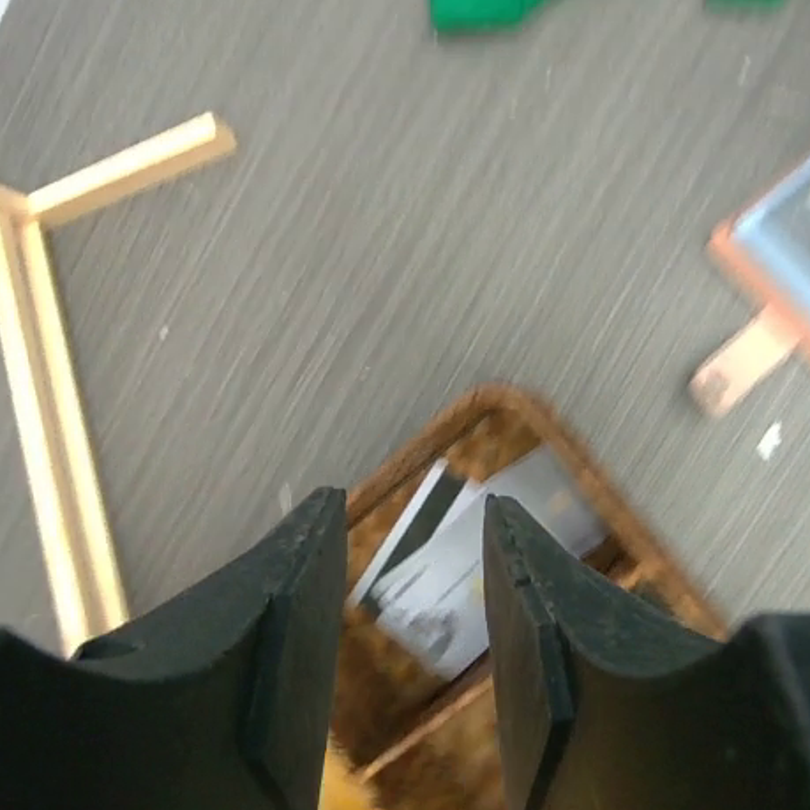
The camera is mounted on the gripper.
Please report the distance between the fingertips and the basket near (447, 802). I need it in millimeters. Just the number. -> 264
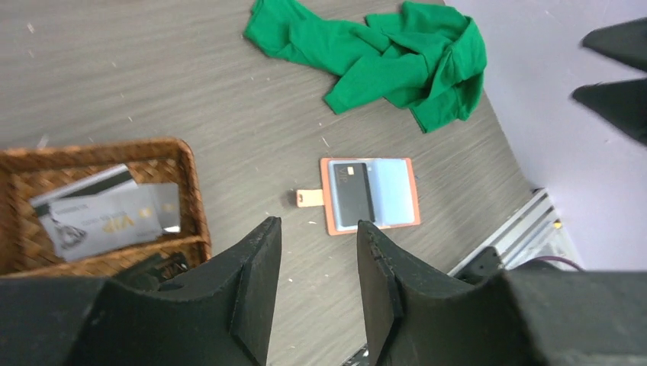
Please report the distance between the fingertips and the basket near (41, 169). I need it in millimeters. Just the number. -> 306
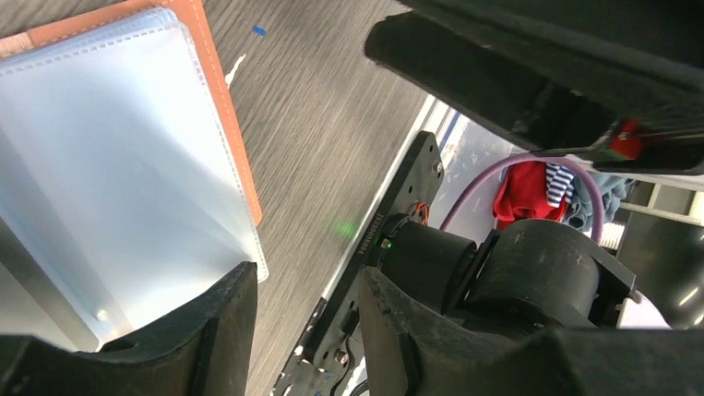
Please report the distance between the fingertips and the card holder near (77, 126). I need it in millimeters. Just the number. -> 86
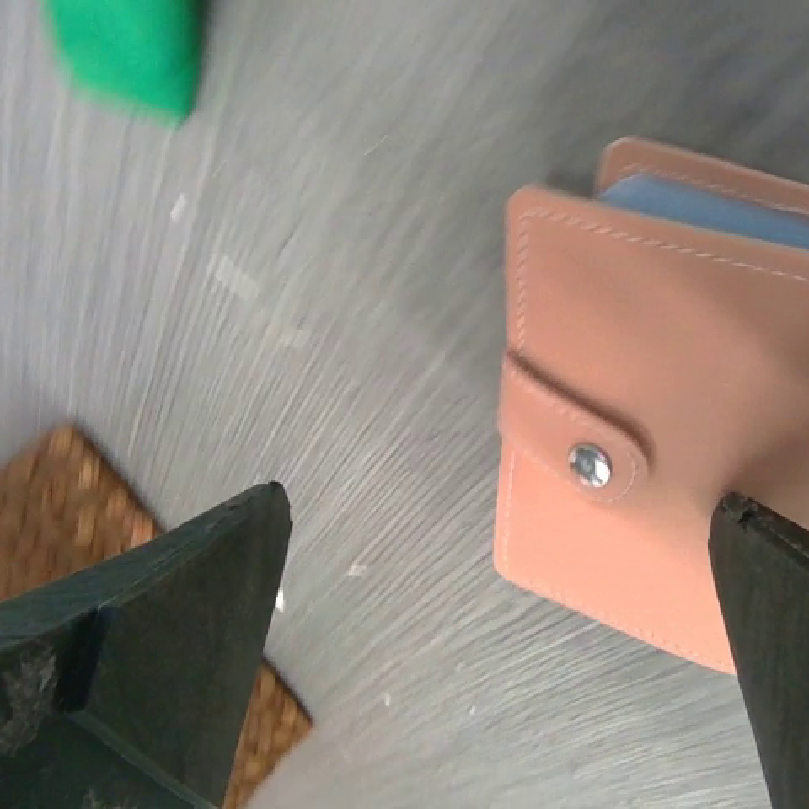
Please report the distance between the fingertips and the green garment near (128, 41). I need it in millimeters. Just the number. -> 132
